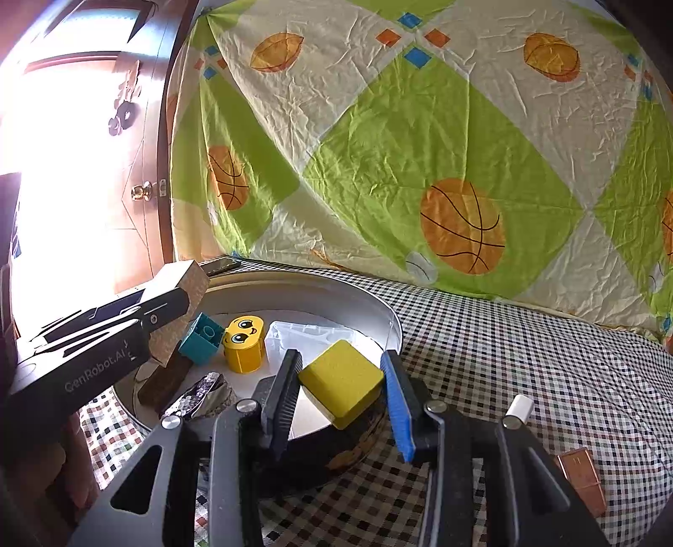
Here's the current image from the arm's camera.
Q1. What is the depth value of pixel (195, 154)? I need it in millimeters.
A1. 552 mm

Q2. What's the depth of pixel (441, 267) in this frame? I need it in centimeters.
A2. 44.2 cm

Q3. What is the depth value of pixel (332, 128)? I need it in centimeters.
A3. 40.7 cm

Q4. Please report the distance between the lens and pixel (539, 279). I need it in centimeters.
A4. 36.0 cm

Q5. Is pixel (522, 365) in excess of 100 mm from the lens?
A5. Yes

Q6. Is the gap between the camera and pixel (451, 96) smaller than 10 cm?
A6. No

